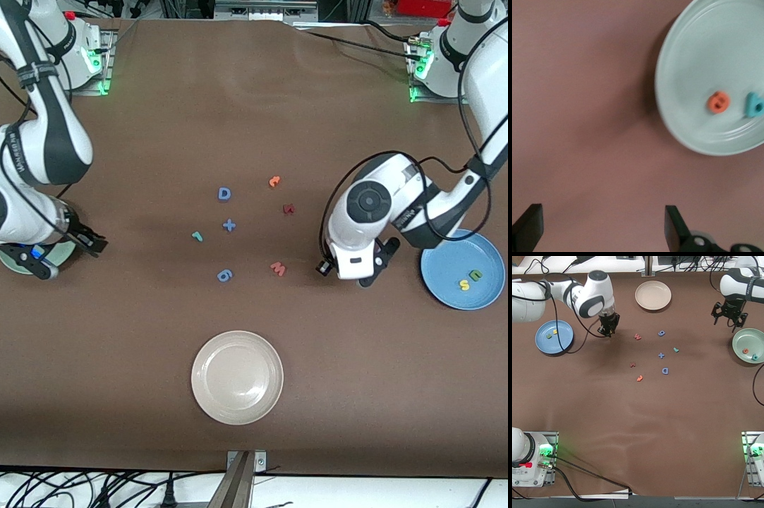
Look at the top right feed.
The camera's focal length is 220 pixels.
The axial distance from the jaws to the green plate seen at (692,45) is 0.099 m.
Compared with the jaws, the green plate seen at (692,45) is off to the right.
